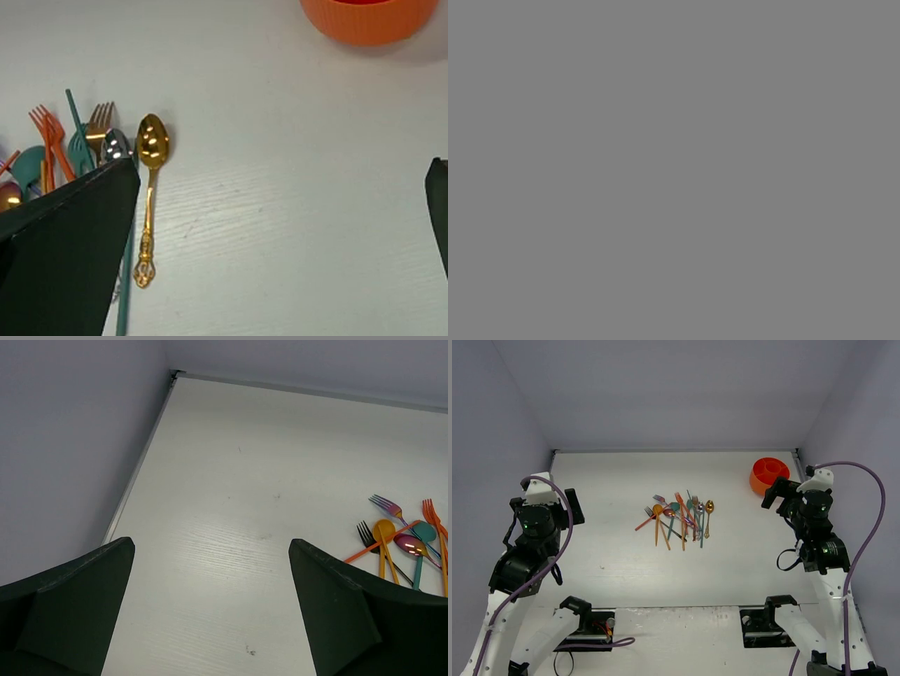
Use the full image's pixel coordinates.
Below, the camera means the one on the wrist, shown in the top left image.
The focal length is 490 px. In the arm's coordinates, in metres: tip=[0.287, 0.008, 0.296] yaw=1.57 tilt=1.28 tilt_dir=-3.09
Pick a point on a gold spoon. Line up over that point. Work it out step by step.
Gold spoon: at (148, 194)
Where the gripper would land: (346, 267)
Offset right in the image: about -0.188 m
Offset up in the image: about 0.070 m
Image right, in the arm's axes = (cos(yaw), sin(yaw)) = (cos(1.57), sin(1.57)) = (0.001, 1.000)
Image up, in the arm's axes = (-sin(yaw), cos(yaw)) = (-1.000, 0.001)
Move = offset right * image right + offset up * image up = -0.188 * (0.001, 1.000) + 0.070 * (-1.000, 0.001) = (-0.070, -0.188) m
Goal = tip + move = (0.287, 0.008) + (-0.070, -0.188) = (0.217, -0.180) m
Length of the move = sqrt((-0.070)^2 + (-0.188)^2) = 0.201 m
Already lined up (within 0.02 m)? 0.201 >= 0.02, so no
